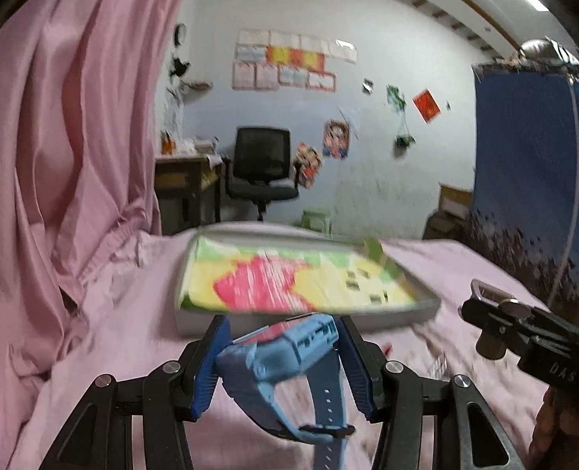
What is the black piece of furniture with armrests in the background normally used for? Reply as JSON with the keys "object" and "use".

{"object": "office chair", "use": "sitting on"}

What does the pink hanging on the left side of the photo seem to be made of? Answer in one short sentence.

It seems to be made of soft fabric.

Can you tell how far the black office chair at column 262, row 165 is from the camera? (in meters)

1.88

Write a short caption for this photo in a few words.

Robot gripper holding a blue item near a tray

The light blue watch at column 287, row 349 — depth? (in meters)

0.08

